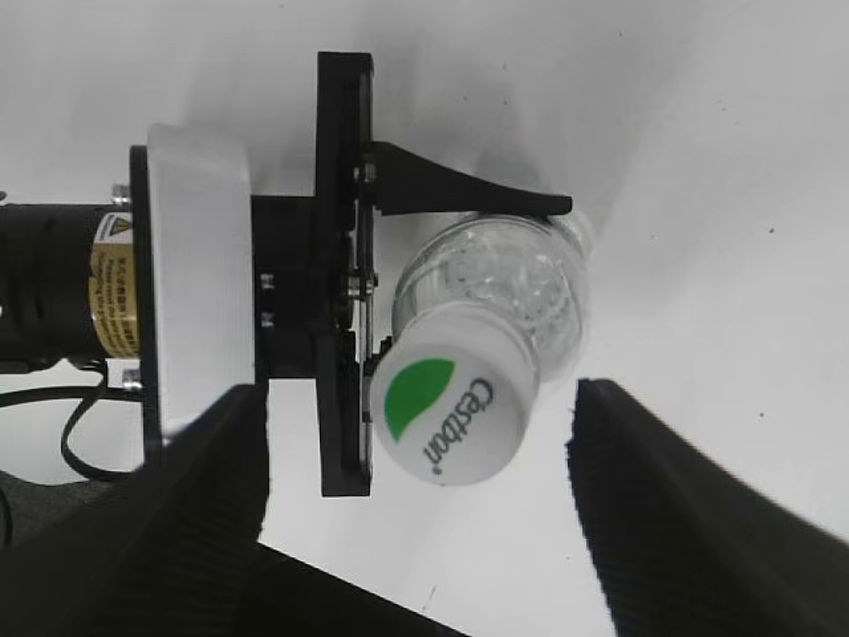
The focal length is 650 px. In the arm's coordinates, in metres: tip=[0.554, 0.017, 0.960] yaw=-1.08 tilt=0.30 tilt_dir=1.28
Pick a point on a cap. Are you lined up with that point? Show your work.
Cap: at (451, 405)
Spot straight below the gripper: (428, 415)
Gap right in the picture ≈ 0.004 m
Gap up in the picture ≈ 0.003 m
Picture right, in the arm's axes = (cos(yaw), sin(yaw)) = (cos(-1.08), sin(-1.08)) = (0.471, -0.882)
Picture up, in the arm's axes = (-sin(yaw), cos(yaw)) = (0.882, 0.471)
Move = gap right × picture right + gap up × picture up = 0.004 × (0.471, -0.882) + 0.003 × (0.882, 0.471) = (0.005, -0.002) m
New position = tip + move = (0.554, 0.017) + (0.005, -0.002) = (0.559, 0.015) m
Length of the move = √(0.005² + (-0.002)²) = 0.005 m
Lined up (within 0.02 m)? 0.005 < 0.02, so yes
